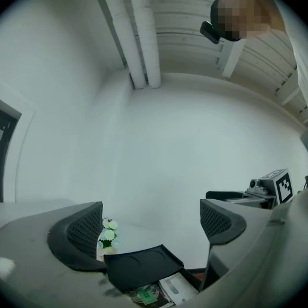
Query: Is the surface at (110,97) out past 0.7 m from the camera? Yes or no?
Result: yes
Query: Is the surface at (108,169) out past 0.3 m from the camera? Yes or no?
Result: yes
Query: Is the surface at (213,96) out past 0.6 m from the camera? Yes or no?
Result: yes
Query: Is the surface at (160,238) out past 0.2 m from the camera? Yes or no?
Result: yes
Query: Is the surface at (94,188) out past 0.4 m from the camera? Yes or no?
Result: yes
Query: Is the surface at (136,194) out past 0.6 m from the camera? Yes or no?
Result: yes
